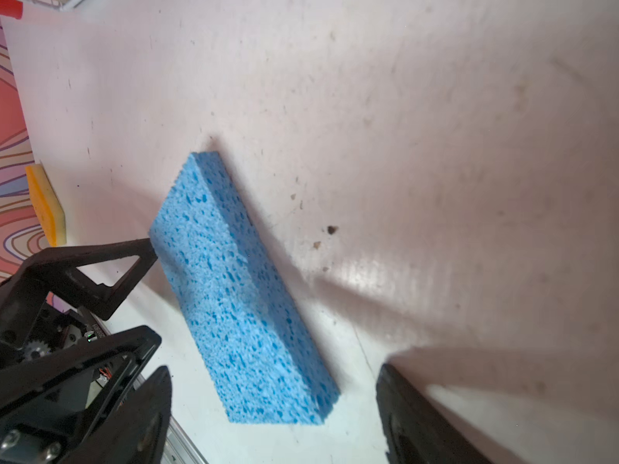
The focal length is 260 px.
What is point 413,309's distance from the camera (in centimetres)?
9.0

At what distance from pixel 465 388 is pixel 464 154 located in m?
0.064

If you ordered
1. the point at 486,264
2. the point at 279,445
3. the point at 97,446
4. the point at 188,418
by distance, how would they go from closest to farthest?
the point at 97,446
the point at 486,264
the point at 279,445
the point at 188,418

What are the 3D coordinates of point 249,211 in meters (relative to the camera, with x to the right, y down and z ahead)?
(-0.030, -0.009, 0.121)

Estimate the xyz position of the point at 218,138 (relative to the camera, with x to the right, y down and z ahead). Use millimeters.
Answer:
(-45, -43, 121)

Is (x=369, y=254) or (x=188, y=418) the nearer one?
(x=369, y=254)

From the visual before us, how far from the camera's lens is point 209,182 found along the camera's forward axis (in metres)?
0.111

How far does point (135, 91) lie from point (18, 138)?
518mm

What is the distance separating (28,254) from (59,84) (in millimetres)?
443

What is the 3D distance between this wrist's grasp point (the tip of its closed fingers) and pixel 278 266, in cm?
4.3

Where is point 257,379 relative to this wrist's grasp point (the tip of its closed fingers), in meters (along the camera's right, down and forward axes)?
(-0.009, 0.015, 0.027)

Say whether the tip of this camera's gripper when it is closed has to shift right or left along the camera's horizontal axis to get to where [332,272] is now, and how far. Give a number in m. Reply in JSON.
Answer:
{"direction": "right", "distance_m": 0.024}

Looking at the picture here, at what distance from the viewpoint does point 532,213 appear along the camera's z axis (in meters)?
0.069

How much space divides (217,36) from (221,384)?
164 millimetres

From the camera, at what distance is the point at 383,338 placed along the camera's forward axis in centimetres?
9.8

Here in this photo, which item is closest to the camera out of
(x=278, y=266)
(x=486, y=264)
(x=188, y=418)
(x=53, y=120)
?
(x=486, y=264)

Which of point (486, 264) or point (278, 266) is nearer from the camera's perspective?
point (486, 264)

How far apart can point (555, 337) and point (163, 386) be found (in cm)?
11.0

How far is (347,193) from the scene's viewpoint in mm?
92

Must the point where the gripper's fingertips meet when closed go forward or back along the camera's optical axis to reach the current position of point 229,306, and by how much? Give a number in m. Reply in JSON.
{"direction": "forward", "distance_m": 0.027}

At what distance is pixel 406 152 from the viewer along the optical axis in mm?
80

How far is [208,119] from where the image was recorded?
0.398 feet

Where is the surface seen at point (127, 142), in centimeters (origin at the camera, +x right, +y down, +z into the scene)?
(-13.7, -6.3, 17.6)

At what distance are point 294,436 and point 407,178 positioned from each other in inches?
5.35

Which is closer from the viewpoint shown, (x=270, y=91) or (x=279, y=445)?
(x=270, y=91)

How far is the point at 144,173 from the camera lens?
0.169 m

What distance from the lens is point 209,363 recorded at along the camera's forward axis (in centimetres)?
14.3
